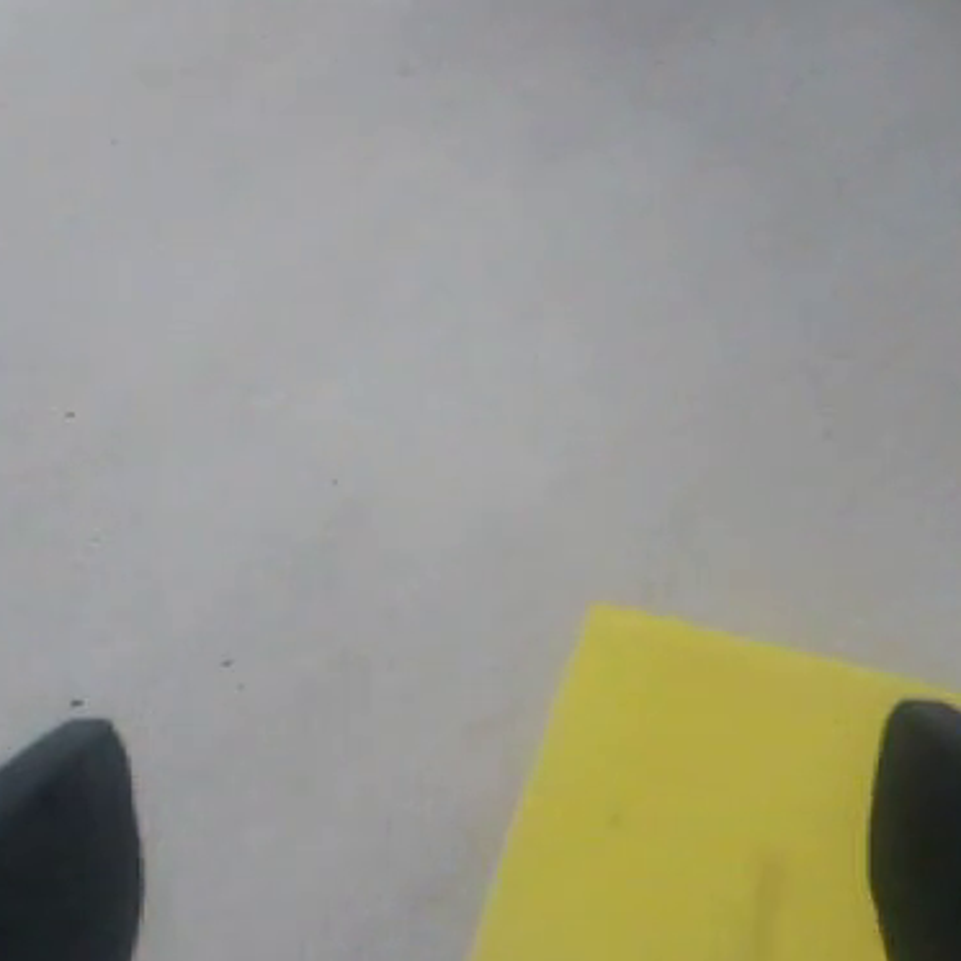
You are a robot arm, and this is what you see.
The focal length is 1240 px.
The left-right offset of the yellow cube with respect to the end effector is 29 mm to the right.
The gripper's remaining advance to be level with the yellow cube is 40 mm.
